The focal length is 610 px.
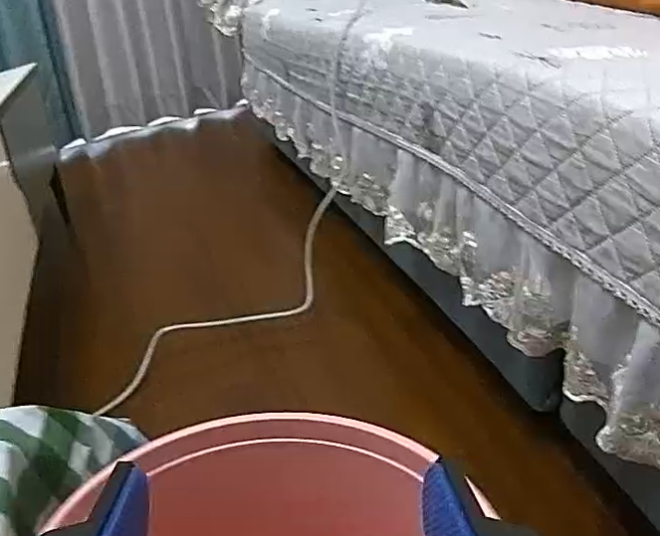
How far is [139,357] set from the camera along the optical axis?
35.13 inches

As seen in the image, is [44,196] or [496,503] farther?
[44,196]

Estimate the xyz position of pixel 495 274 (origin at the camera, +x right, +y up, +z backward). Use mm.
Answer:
(172, -5, -623)

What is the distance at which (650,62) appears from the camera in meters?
0.528

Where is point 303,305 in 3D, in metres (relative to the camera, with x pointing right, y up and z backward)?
(-0.043, -0.060, -0.975)

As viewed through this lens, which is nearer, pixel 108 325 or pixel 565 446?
pixel 565 446

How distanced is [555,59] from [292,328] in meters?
0.557

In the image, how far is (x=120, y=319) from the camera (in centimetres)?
99.2

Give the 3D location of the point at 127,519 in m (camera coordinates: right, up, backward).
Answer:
(-0.035, -0.043, -0.096)

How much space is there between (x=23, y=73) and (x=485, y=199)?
38.30 inches

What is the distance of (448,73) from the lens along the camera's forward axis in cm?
63.0

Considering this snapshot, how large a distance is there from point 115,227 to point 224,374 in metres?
0.679

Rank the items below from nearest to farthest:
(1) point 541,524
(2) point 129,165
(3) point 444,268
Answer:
(1) point 541,524 < (3) point 444,268 < (2) point 129,165

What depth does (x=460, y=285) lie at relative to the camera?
0.731 m

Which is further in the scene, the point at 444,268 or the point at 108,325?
the point at 108,325

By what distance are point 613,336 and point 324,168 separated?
0.734 m

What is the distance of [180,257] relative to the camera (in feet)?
3.879

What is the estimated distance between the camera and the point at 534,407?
2.132 feet

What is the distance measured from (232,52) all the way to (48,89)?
2.207 feet

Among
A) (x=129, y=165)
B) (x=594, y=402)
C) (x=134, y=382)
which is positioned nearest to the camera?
(x=594, y=402)

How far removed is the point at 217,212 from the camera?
1.358 metres

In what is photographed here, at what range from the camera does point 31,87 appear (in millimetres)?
1119

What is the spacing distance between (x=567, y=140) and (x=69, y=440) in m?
0.443
